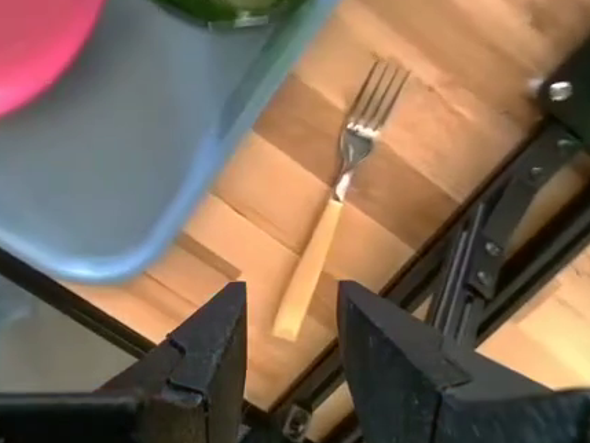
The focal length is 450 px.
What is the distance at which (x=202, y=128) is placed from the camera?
11.58 inches

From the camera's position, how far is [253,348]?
14.08 inches

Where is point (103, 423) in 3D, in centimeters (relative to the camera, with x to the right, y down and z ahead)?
(-1.5, 1.6, 3.4)

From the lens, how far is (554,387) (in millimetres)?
366

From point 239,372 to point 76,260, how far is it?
0.890ft

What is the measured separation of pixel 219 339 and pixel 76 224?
0.283m

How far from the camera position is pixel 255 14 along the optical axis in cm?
17.3

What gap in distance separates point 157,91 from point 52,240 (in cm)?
13.4

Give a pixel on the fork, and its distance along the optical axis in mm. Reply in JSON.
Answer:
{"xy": [358, 143], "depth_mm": 300}

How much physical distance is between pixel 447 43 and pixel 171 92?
0.580 ft

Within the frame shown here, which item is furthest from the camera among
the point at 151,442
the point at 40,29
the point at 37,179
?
the point at 37,179

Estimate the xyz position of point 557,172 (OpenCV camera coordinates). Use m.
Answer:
(0.159, -0.030, 0.287)

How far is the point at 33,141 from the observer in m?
0.294

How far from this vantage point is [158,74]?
285 millimetres

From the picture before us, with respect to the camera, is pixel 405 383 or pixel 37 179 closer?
pixel 405 383

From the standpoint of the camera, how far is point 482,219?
28.9 cm

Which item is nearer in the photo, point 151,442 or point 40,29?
point 151,442

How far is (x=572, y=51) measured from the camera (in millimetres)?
286
